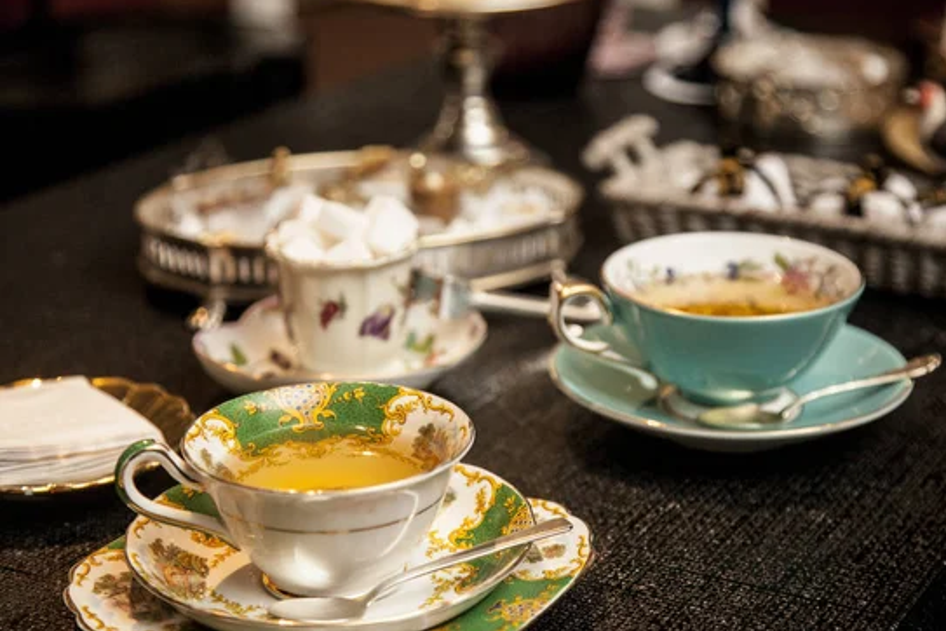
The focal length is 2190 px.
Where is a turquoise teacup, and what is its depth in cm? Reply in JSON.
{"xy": [716, 337], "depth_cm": 92.5}
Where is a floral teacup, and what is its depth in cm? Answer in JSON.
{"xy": [312, 516], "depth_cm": 74.7}
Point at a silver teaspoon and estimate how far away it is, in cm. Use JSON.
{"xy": [387, 584], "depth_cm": 77.6}
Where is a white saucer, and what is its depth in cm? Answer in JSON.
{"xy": [392, 616], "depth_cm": 76.8}
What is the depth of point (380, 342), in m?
1.016
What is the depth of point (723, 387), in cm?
94.9
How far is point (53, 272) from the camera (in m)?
1.205
